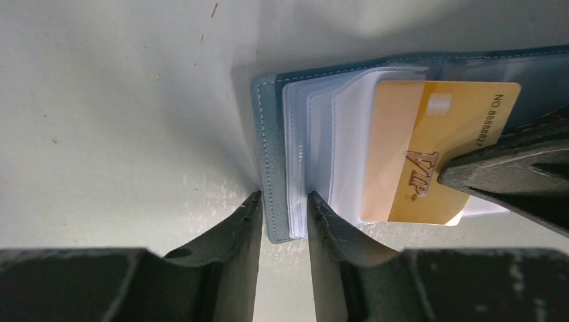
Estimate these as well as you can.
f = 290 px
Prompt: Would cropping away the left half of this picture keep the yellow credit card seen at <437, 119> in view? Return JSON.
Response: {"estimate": "yes"}

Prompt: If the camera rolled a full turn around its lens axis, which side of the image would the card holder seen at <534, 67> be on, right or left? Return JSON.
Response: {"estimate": "right"}

